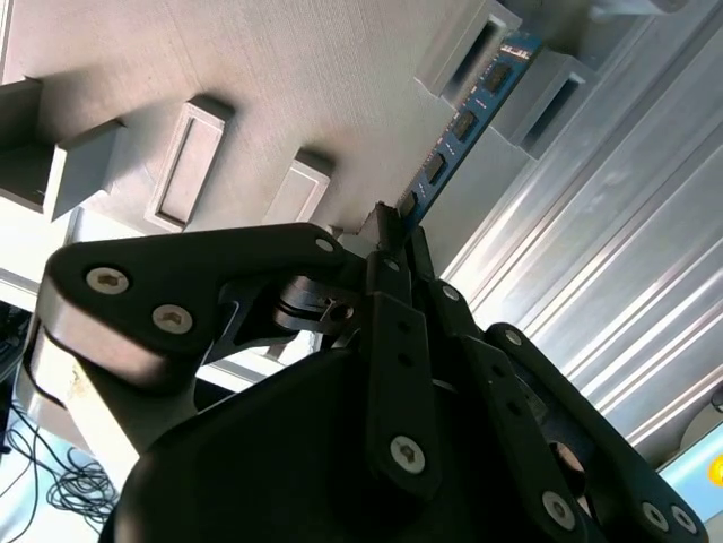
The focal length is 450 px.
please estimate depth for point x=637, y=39 175 mm from the camera.
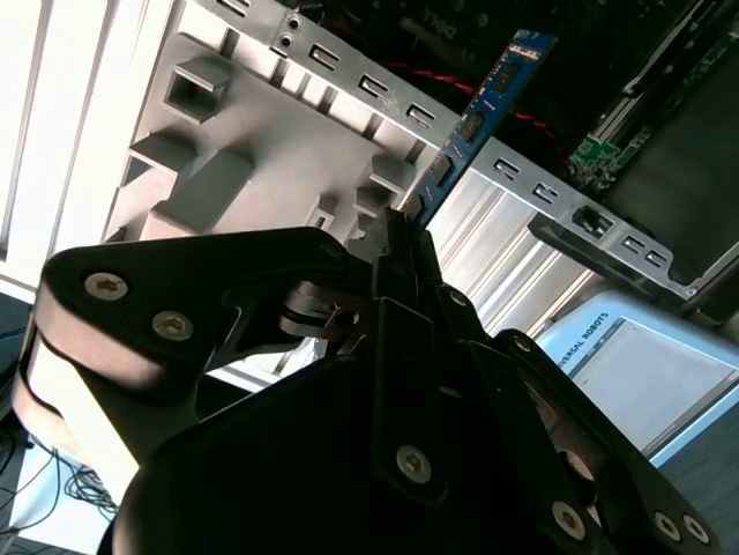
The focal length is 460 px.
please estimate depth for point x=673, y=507 87 mm from the camera.
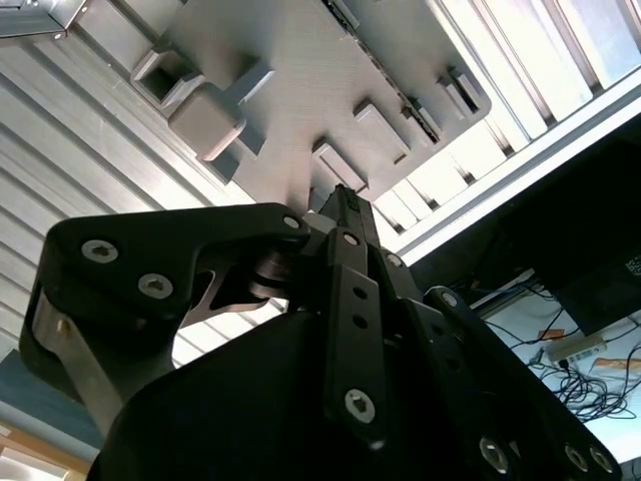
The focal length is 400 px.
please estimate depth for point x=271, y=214 116 mm from the camera.
